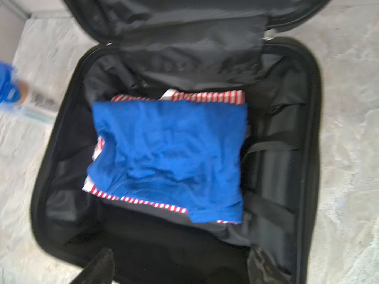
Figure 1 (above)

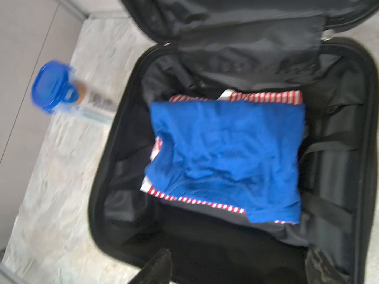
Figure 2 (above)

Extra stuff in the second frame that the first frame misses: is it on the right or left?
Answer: left
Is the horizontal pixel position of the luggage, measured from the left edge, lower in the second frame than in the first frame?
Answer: no
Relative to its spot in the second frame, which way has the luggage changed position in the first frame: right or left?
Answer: left
